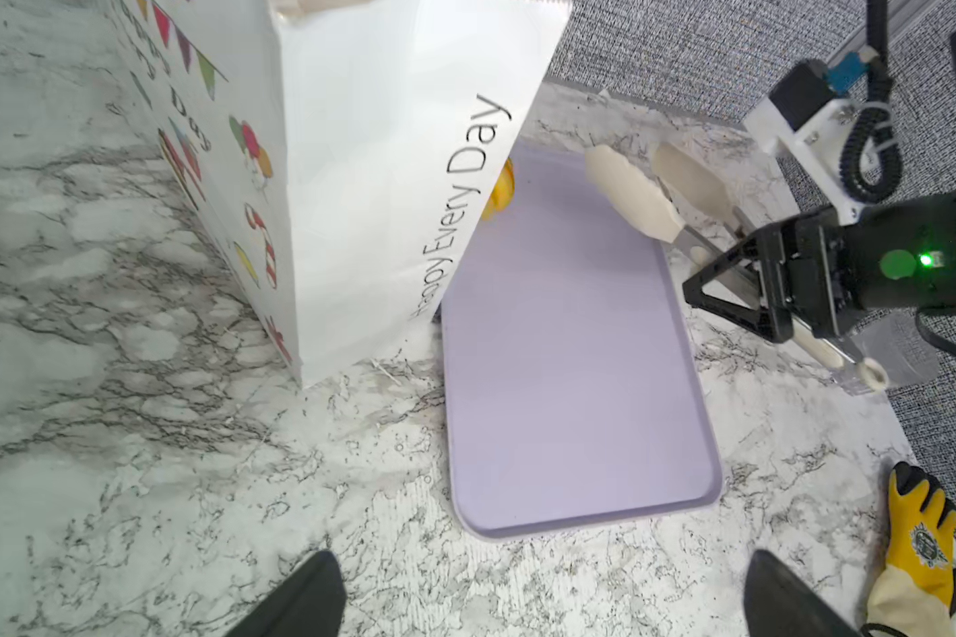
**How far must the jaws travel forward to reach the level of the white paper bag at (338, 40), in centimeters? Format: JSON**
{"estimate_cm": 9}

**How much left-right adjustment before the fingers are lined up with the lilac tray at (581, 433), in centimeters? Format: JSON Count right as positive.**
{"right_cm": 4}

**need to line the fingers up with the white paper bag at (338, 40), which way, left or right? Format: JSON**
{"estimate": "left"}

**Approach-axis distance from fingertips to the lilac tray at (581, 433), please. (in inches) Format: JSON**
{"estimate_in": 10}

